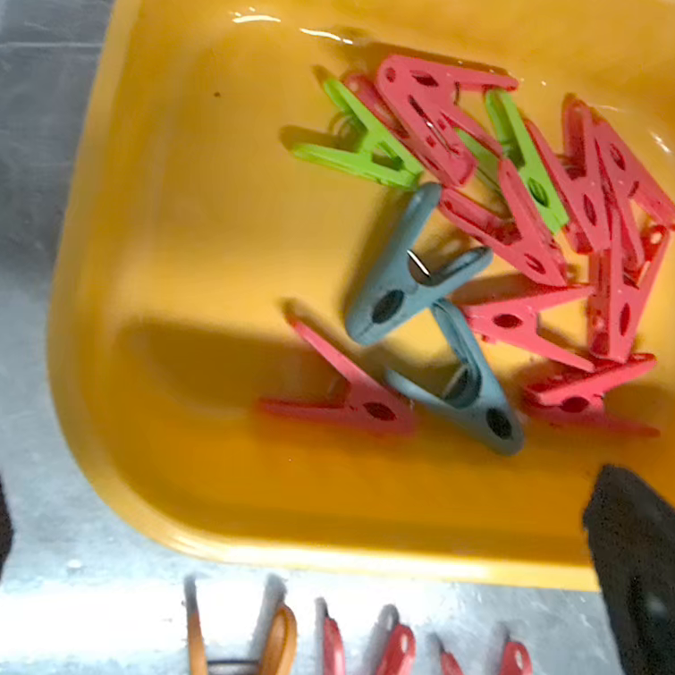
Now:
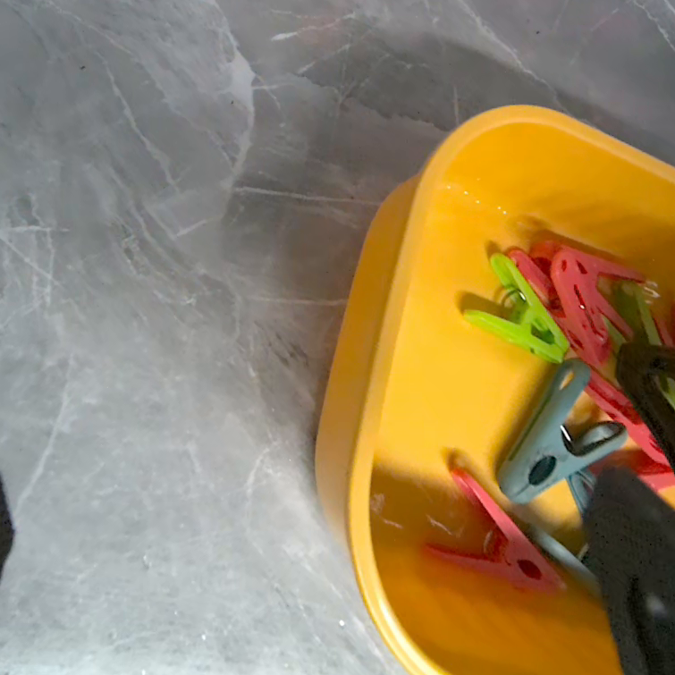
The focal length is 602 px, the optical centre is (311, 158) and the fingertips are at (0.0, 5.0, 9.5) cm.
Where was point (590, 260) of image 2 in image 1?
[445, 70]
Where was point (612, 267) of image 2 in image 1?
[476, 76]
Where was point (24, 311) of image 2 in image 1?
out of view
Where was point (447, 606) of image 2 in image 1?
[274, 462]
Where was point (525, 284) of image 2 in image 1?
[363, 109]
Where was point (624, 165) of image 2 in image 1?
out of view
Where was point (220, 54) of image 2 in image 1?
out of view
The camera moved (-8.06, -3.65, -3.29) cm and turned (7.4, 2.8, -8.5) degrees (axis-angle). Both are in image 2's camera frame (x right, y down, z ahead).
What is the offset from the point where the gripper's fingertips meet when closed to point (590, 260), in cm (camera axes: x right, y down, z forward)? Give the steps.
Match in image 1: (445, 70)
Lens distortion: small
Corrected for the turn = (445, 70) rotated by (-7.4, -2.8, 8.5) degrees = (419, 167)
Parallax in x = 419 - 590 = -171 px
Pixels from centre = 419 - 311 = 108 px
Depth = (focal length * move right - pixels from centre * move ahead) / parallax = (602 * (-8.06) - 108 * (-3.29)) / (-171) = (-4852.12 - (-355.32)) / (-171) = -4496.8 / (-171) = 26.3 cm
Right of the camera ≈ 12.3 cm
Down from the camera ≈ 4.2 cm
Offset = (right, down, depth) - fingertips = (12.3, 4.2, 26.3) - (0.0, 5.0, 9.5) = (12.3, -0.8, 16.8) cm
Would closing now pinch that exact spot? no
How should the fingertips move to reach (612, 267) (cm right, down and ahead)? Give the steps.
Match in image 1: (476, 76)
Lens distortion: small
Corrected for the turn = (476, 76) rotated by (-7.4, -2.8, 8.5) degrees = (448, 177)
Parallax in x = 448 - 612 = -164 px
Pixels from centre = 448 - 311 = 137 px
Depth = (focal length * move right - pixels from centre * move ahead) / parallax = (602 * (-8.06) - 137 * (-3.29)) / (-164) = (-4852.12 - (-450.73)) / (-164) = -4401.39 / (-164) = 26.8 cm
Right of the camera ≈ 13.5 cm
Down from the camera ≈ 4.6 cm
Offset = (right, down, depth) - fingertips = (13.5, 4.6, 26.8) - (0.0, 5.0, 9.5) = (13.5, -0.4, 17.3) cm
Would closing now pinch that exact spot? no
